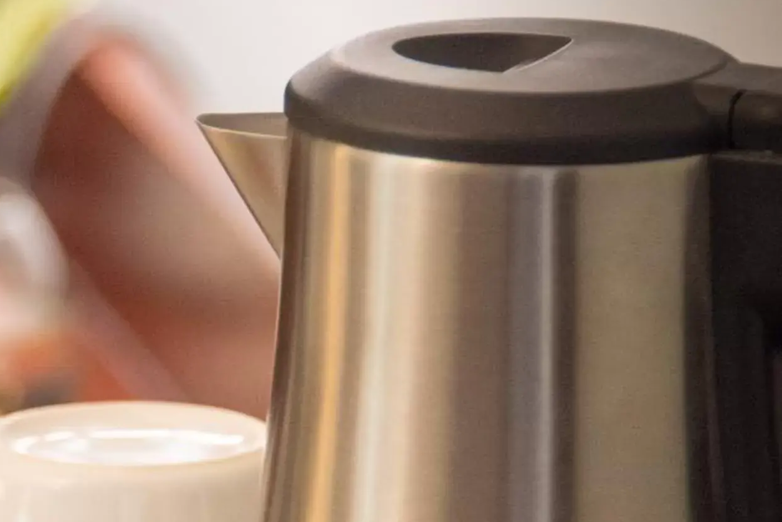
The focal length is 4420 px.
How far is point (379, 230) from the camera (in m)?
0.680
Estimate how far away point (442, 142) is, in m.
0.670
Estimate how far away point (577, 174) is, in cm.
66.7
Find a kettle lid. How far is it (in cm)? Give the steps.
Location: (513, 91)
Opposite edges: (289, 91), (711, 99)
Size in pixels = √((711 − 289)² + (99 − 91)²) = 422 px
Physical size ≈ 6.5 cm
Distance from the camera = focal length × physical size ÷ size in pixels = 4420 × 6.5 ÷ 422 = 68.1 cm
